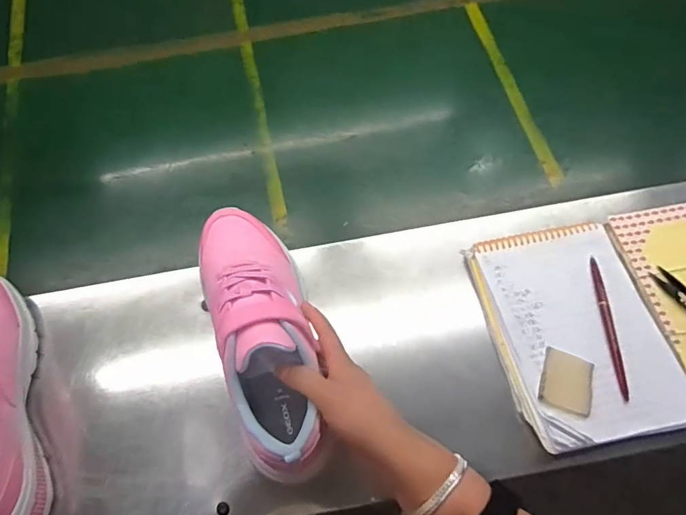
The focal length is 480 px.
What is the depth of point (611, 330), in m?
0.485
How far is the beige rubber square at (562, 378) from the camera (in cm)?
46.8
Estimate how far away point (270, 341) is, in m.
0.394
